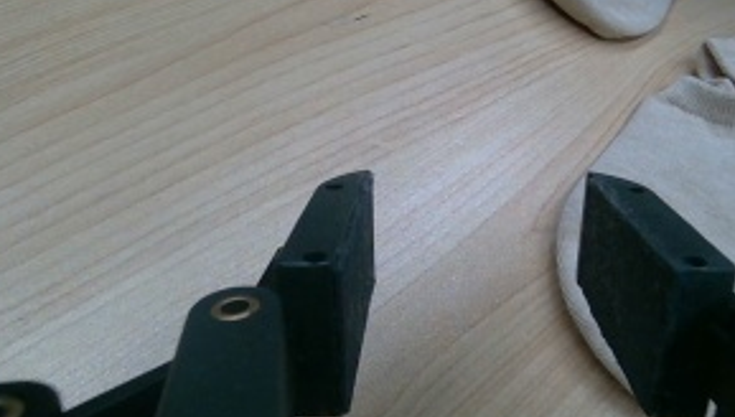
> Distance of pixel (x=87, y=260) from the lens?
It's 14.8 cm away.
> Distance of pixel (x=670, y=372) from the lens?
It's 7.2 cm away.
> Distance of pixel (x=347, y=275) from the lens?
It's 7.9 cm away.
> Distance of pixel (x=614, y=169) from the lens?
It's 17.2 cm away.
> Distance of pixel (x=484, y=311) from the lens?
It's 14.6 cm away.
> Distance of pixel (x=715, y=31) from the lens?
It's 22.1 cm away.
